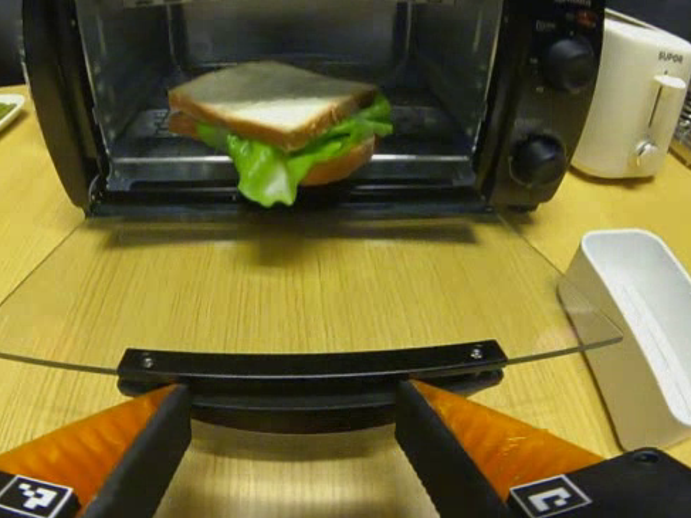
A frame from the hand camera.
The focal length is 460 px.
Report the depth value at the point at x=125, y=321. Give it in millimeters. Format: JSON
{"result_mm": 223}
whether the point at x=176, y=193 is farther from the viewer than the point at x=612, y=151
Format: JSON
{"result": false}
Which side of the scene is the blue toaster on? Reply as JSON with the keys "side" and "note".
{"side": "right", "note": "The toaster is white, not blue."}
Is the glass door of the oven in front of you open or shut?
The oven's glass door is open, folded down toward you.
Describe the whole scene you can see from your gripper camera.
A black toaster oven sits on a light wooden table with its glass door lowered, and a sandwich with lettuce rests at its opening. To the right are a white toaster and an empty-looking white rectangular container, and part of a white dish shows at the left edge. My gripper's two orange and black fingers are at the bottom, near the oven door's handle.
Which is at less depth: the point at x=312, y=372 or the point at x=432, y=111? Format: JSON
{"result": "point at x=312, y=372"}
